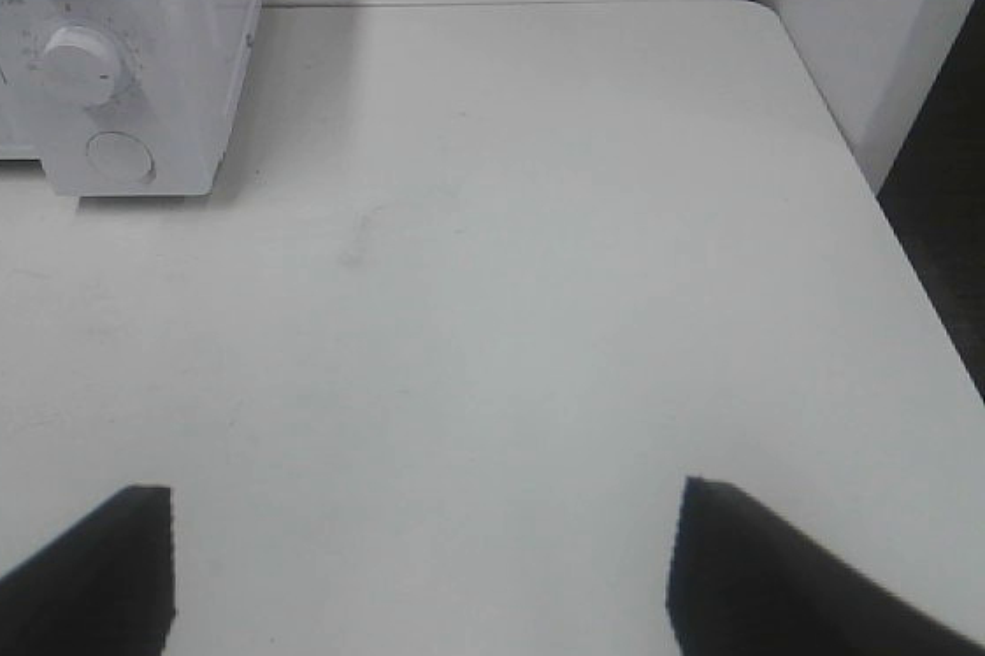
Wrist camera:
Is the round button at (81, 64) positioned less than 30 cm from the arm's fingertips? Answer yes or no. No
